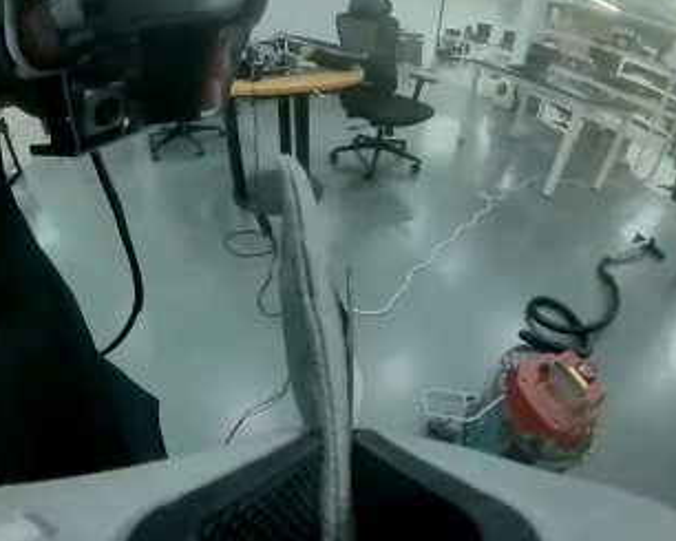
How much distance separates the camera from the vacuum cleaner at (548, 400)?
24 in

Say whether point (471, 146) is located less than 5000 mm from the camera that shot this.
yes

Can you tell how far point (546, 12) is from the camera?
122 in

